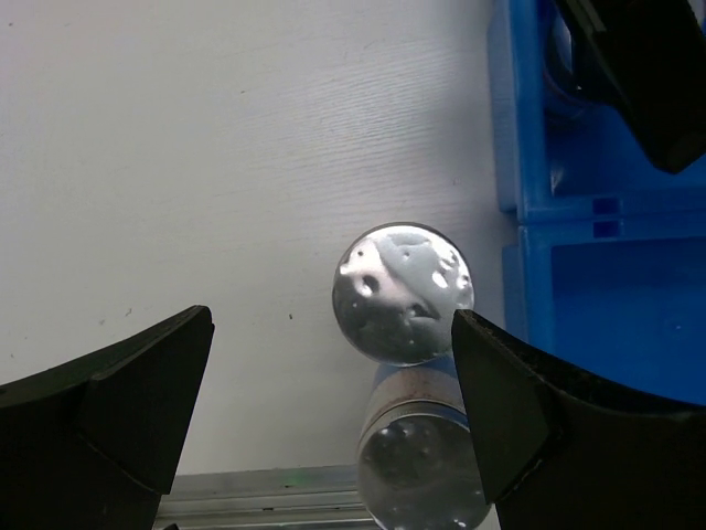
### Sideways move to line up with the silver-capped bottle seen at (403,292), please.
That's 2.8 cm to the right.

